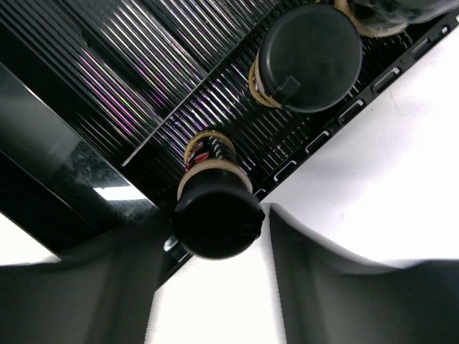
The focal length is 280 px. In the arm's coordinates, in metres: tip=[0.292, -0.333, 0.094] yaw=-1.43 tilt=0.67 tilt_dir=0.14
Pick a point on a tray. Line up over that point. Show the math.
Tray: pixel (107, 86)
Going straight down, the gripper lands at: (217, 207)
Offset right in the image ≈ -0.086 m
Offset up in the image ≈ 0.068 m
Image right, in the arm's axes = (cos(yaw), sin(yaw)) = (cos(-1.43), sin(-1.43)) = (0.140, -0.990)
Image up, in the arm's axes = (-sin(yaw), cos(yaw)) = (0.990, 0.140)
Move = offset right × image right + offset up × image up = -0.086 × (0.140, -0.990) + 0.068 × (0.990, 0.140) = (0.055, 0.095) m
New position = tip + move = (0.292, -0.333) + (0.055, 0.095) = (0.347, -0.238) m
Length of the move = √(0.055² + 0.095²) = 0.110 m
Lined up before moving (within 0.02 m)? 0.110 ≥ 0.02, so no
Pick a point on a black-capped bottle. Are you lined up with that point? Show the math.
Black-capped bottle: pixel (215, 211)
Going straight down, the gripper lands at: (217, 207)
Offset right in the image ≈ 0.000 m
Offset up in the image ≈ 0.006 m
Image right, in the arm's axes = (cos(yaw), sin(yaw)) = (cos(-1.43), sin(-1.43)) = (0.140, -0.990)
Image up, in the arm's axes = (-sin(yaw), cos(yaw)) = (0.990, 0.140)
Move = offset right × image right + offset up × image up = 0.000 × (0.140, -0.990) + 0.006 × (0.990, 0.140) = (0.006, 0.001) m
New position = tip + move = (0.292, -0.333) + (0.006, 0.001) = (0.298, -0.332) m
Length of the move = √(0.006² + 0.001²) = 0.006 m
Lined up (within 0.02 m)? 0.006 < 0.02, so yes
